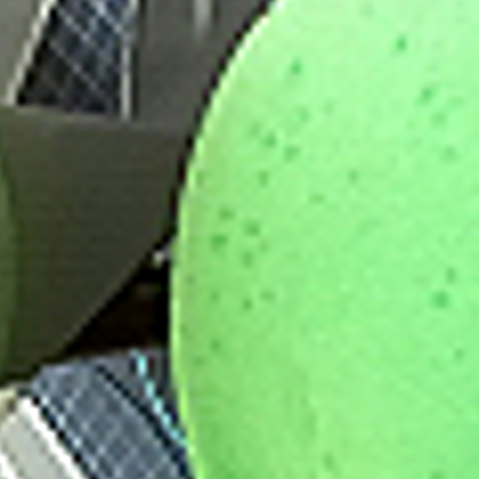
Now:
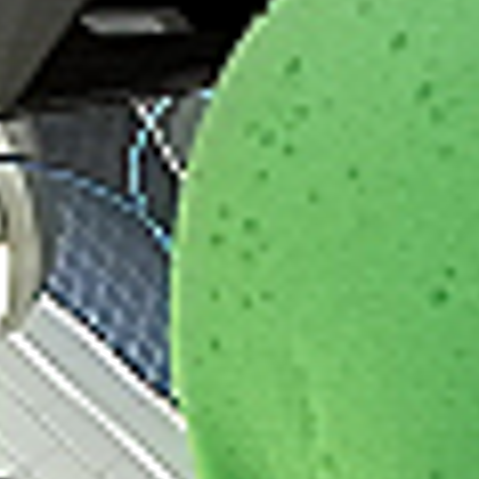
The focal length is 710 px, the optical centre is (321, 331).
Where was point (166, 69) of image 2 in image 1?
hidden
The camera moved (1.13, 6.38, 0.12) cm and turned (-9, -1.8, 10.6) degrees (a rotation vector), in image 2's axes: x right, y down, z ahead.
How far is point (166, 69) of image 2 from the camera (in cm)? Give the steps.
In image 1: hidden, so can't triangulate
Estimated depth ≈ 26.4 cm
